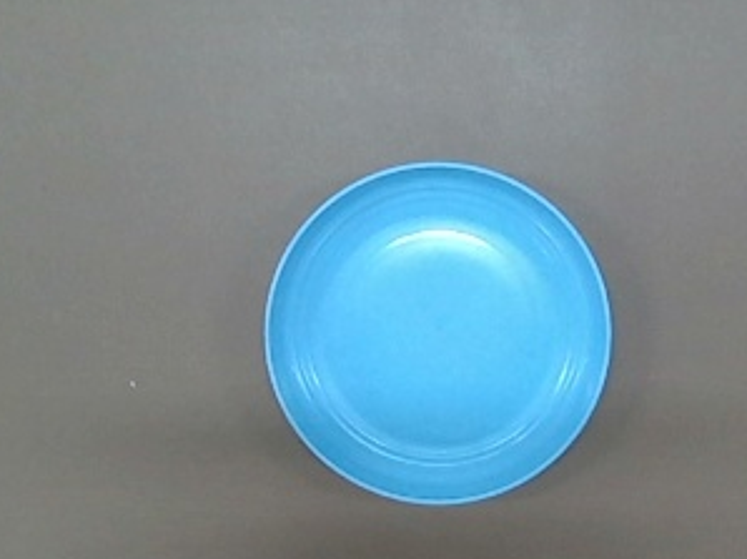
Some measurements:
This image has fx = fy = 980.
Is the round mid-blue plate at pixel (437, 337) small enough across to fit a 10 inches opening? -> Yes
